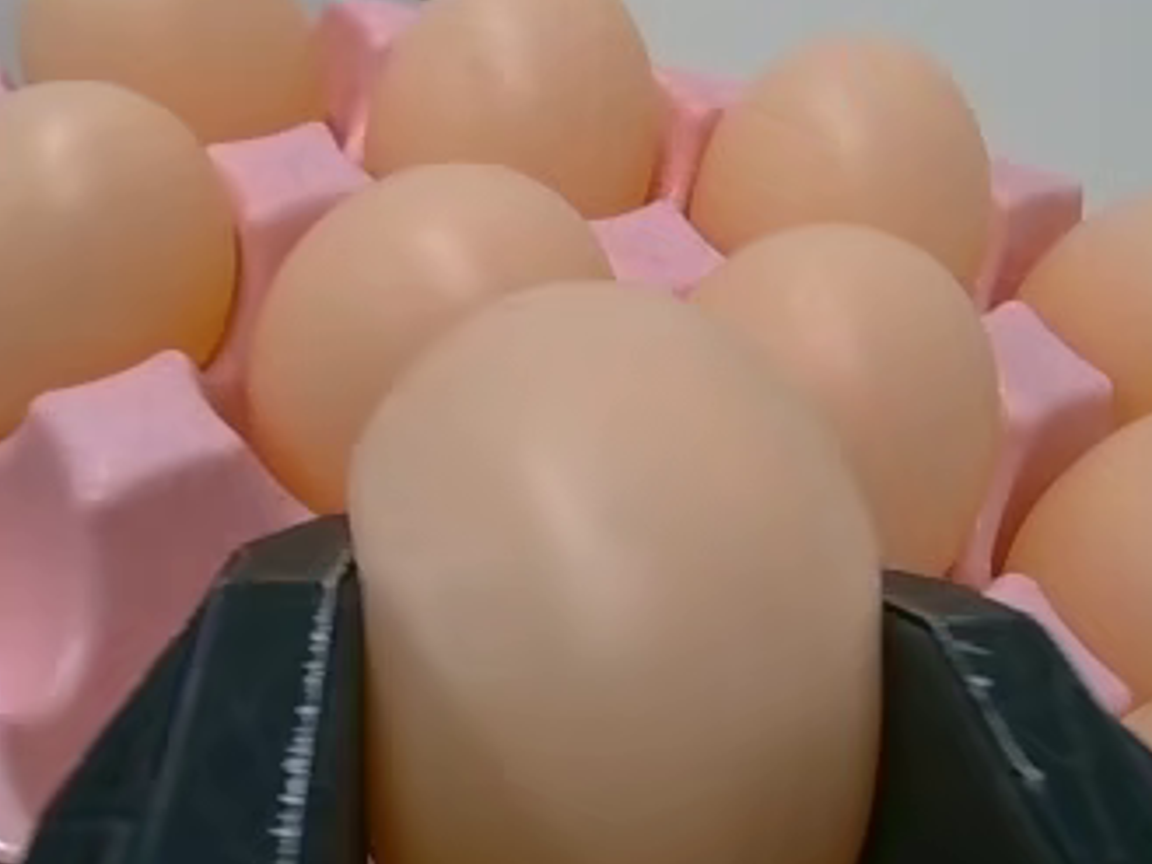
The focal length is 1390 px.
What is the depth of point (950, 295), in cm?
15.4
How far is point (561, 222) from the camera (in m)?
0.15
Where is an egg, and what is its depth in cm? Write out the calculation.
Pixel: (611, 449)
Endpoints: (371, 661), (877, 624)
Apparent size = sqrt((877 - 371)**2 + (661 - 624)**2) = 507 px
Actual size ~ 3.0 cm
Distance = focal length * actual size / apparent size = 1390 * 3.0 / 507 = 8.2 cm
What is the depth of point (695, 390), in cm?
8.6
